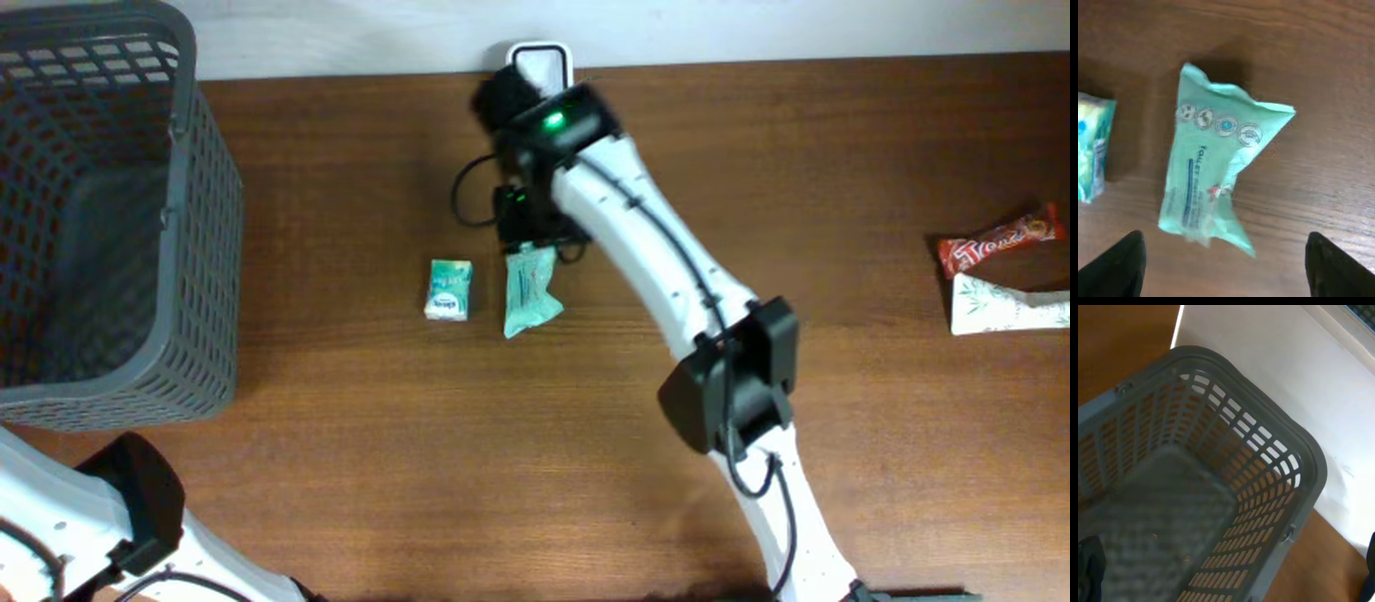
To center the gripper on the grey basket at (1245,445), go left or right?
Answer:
right
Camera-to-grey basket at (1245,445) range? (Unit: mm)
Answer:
496 millimeters
